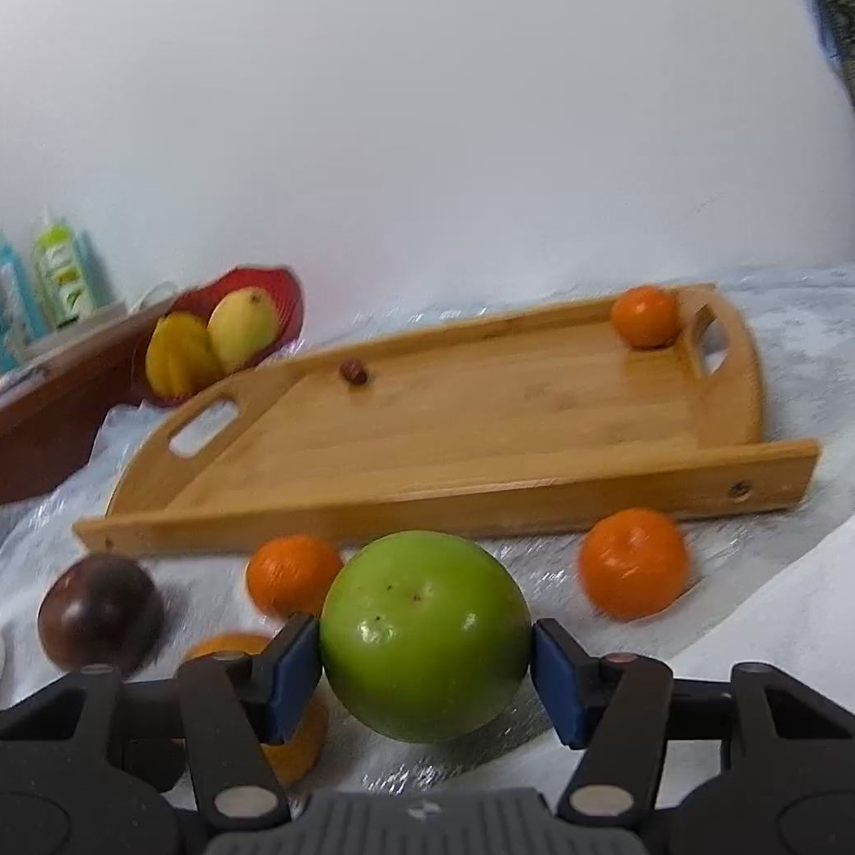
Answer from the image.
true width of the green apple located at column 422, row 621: 1.8 in
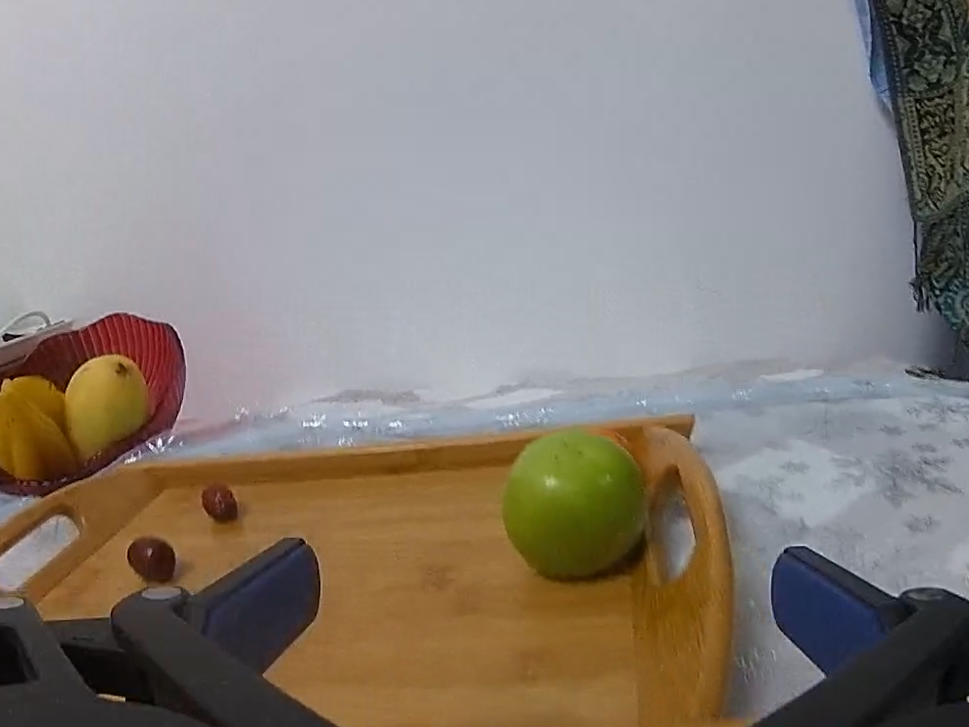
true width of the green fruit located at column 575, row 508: 2.2 in
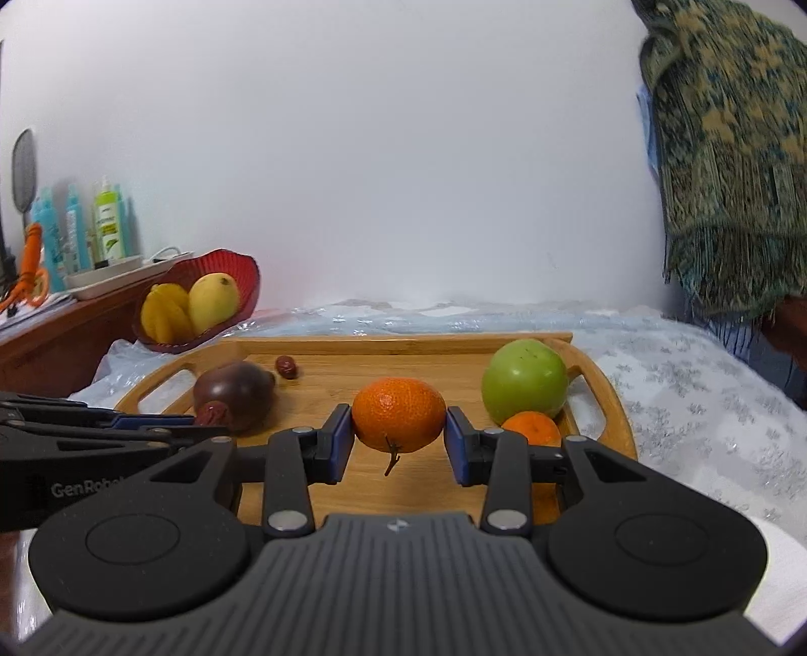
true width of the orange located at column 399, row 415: 1.3 in
